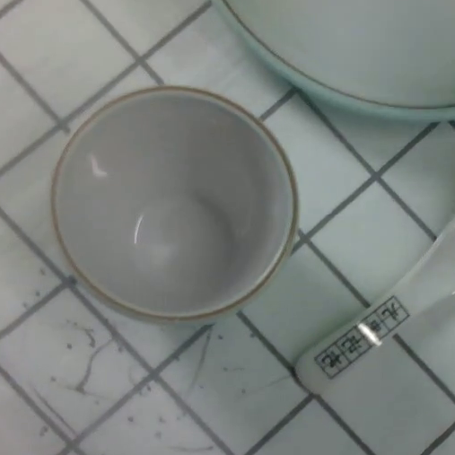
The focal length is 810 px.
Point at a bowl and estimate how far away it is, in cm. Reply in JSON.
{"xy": [172, 187], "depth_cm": 31.3}
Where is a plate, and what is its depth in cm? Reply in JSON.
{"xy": [415, 52], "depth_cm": 34.1}
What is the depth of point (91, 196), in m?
0.272
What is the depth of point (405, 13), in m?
0.344
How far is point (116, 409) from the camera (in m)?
0.313
